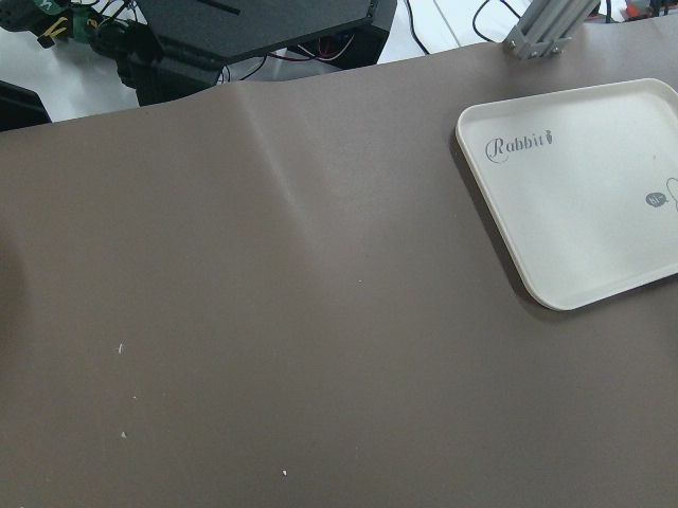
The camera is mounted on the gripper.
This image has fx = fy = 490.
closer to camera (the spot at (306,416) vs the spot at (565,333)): The spot at (306,416).
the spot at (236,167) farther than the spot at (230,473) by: 8.7 cm.
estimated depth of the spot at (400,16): 69.5 cm.
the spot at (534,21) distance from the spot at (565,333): 32.8 cm.
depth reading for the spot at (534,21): 52.0 cm.
